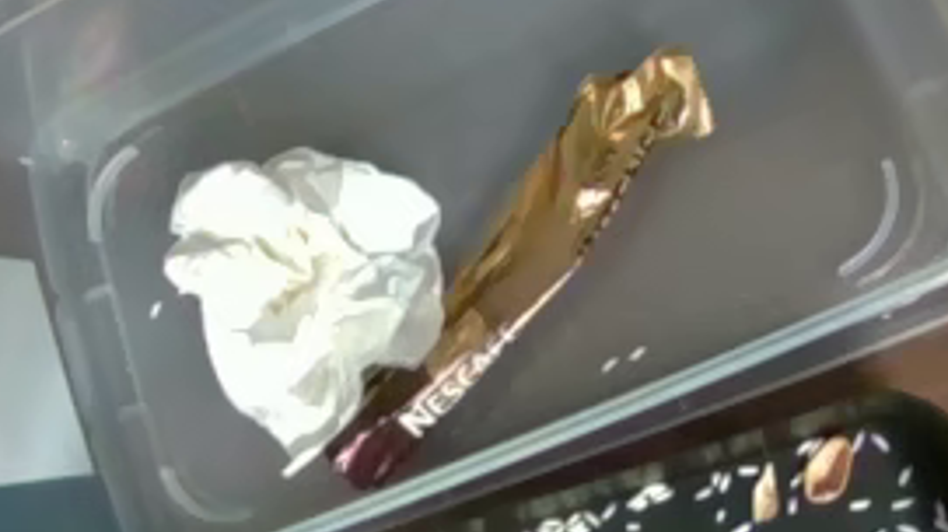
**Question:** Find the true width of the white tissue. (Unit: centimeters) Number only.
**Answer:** 8.3

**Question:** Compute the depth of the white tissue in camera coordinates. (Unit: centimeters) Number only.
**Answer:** 35.5

